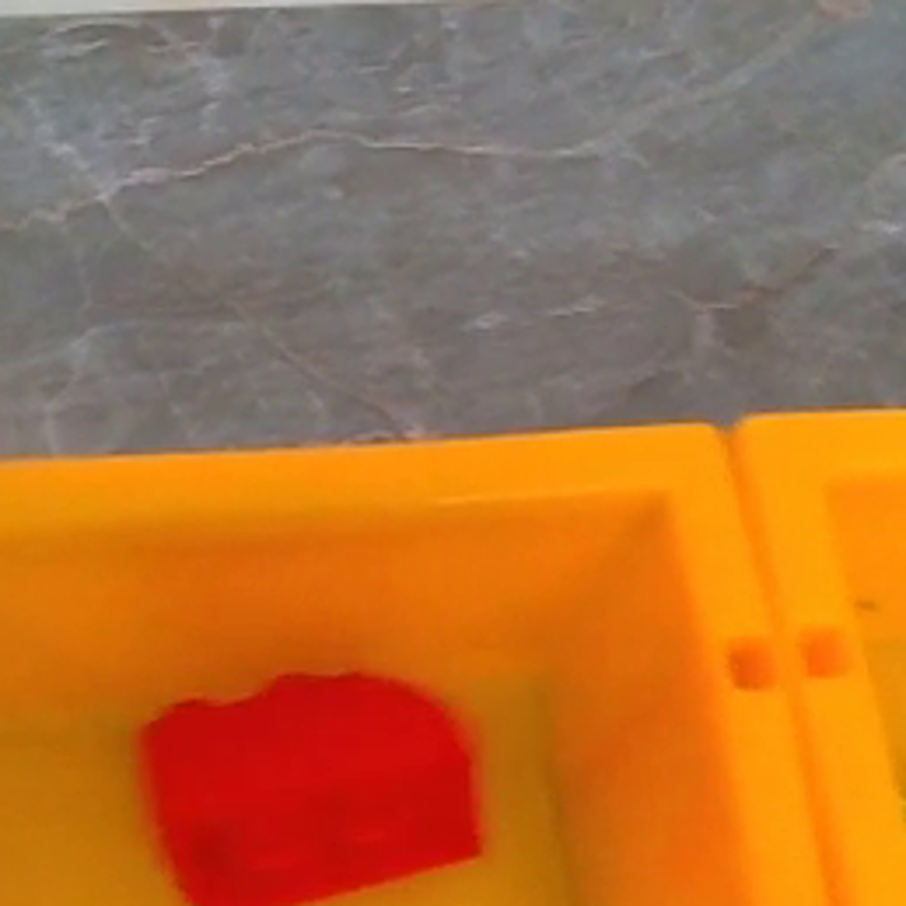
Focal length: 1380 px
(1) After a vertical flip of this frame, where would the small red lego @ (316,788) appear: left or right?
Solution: Left.
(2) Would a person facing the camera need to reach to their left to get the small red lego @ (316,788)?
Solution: No.
